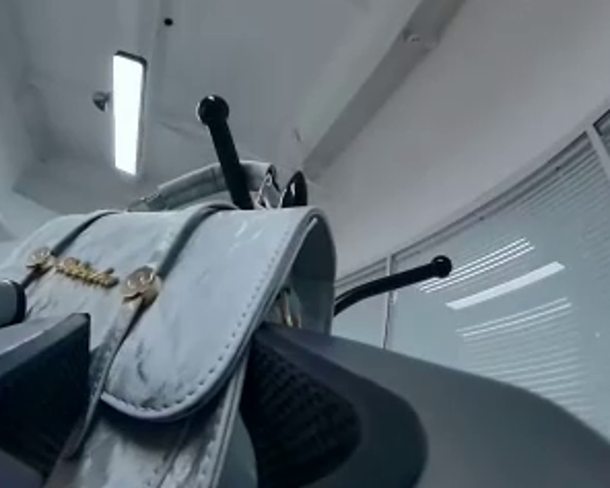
Find the real distance, not the image one, between the bag located at (170,398) and the spot at (435,118). In m, please.
=> around 2.13 m
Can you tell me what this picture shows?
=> A pale bag with a stitched flap and gold-coloured details is seen from below near a gripper's dark jaws, with black ball-ended pegs, a ceiling light and window blinds behind it.
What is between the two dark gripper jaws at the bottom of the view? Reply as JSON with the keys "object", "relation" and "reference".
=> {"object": "pale bag", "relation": "between", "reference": "dark gripper jaws"}
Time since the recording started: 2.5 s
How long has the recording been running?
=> 2.5 seconds
How far off is the bag located at (170,398) from whoever took this picture (m)?
=> around 0.08 m
Depth to the spot at (260,427), please. In m, please.
=> around 0.09 m
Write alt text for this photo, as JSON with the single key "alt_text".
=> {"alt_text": "Low-angle view of a pale bag with straps and gold-coloured fittings, close to a dark gripper, in a room with a lit ceiling light."}
Need the camera-distance difference: the spot at (291,101) minus the spot at (435,118). In m, please.
=> around 0.53 m
